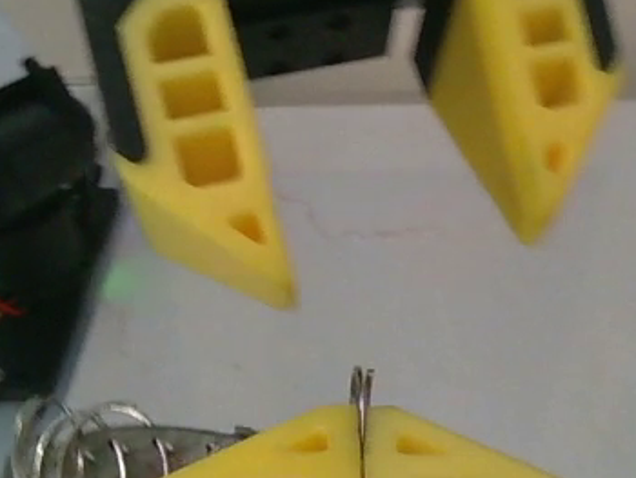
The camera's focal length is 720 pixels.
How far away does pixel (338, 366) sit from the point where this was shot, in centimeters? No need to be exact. I'd estimate 43cm.
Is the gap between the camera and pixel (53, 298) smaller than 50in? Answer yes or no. yes
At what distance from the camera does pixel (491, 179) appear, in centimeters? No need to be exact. Close to 16cm.
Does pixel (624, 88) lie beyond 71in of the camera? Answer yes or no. no
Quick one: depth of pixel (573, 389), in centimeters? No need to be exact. I'd say 41cm.
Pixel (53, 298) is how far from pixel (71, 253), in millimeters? ~31mm
